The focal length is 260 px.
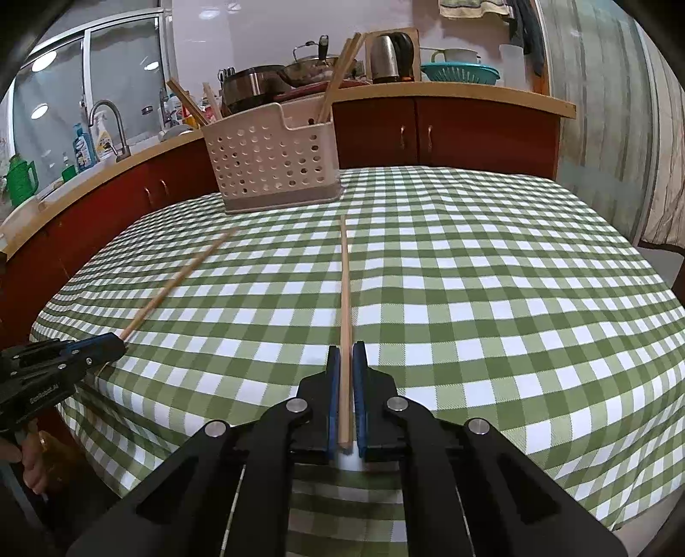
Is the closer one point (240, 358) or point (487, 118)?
point (240, 358)

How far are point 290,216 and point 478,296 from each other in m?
0.242

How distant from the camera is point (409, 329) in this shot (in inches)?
5.90

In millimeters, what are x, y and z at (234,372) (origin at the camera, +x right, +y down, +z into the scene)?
(-64, 49, 139)

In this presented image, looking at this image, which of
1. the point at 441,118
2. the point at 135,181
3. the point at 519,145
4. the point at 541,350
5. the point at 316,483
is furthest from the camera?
the point at 135,181

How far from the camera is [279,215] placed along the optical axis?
324mm

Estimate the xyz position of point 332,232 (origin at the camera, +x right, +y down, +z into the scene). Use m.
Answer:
(-0.013, -0.058, 0.264)

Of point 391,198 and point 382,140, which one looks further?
point 382,140

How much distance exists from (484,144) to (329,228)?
1.708 feet

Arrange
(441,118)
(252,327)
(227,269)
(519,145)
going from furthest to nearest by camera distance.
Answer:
1. (441,118)
2. (519,145)
3. (227,269)
4. (252,327)

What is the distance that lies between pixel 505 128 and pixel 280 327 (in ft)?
2.150

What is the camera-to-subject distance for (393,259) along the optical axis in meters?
0.210

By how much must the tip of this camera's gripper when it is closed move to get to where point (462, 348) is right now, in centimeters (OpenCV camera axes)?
(6.4, -0.4, 0.4)

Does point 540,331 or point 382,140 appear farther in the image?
point 382,140

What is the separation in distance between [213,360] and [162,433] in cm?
6.2

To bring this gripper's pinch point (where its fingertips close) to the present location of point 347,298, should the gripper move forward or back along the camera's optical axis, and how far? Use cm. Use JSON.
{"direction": "forward", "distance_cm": 4.1}

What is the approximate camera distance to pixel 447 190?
0.327 metres

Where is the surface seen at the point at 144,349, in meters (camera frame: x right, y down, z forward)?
(-0.158, 0.047, 0.159)

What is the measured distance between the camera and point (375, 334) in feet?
0.495

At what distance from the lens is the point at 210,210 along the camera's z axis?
417 mm

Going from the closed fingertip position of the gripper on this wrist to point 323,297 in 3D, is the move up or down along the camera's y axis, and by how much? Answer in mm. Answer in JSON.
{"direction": "up", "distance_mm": 31}

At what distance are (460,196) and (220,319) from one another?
1.044 ft

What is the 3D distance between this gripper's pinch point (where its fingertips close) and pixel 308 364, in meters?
0.025

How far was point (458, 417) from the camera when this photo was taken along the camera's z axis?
0.337 ft

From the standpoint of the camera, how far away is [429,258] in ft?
0.673

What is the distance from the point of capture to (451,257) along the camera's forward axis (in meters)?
0.202
